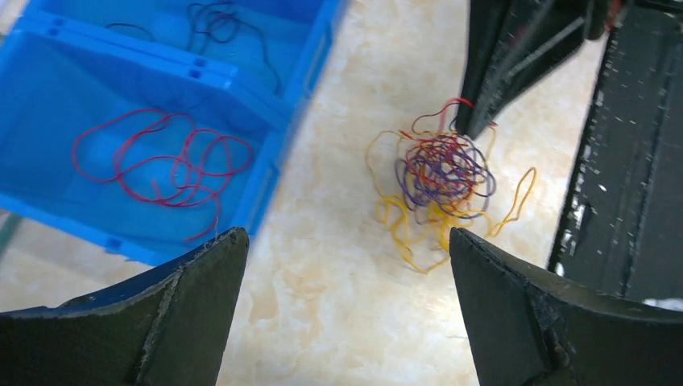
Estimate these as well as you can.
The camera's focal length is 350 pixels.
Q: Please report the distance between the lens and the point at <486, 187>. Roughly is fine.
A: It's roughly 35 centimetres from the lens.
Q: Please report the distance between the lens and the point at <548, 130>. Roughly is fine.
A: It's roughly 36 centimetres from the lens.
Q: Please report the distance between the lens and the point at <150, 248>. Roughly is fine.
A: It's roughly 25 centimetres from the lens.
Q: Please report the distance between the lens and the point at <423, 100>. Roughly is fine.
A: It's roughly 38 centimetres from the lens.
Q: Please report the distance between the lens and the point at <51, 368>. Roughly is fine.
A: It's roughly 6 centimetres from the lens.
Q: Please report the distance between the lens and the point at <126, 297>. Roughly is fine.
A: It's roughly 8 centimetres from the lens.
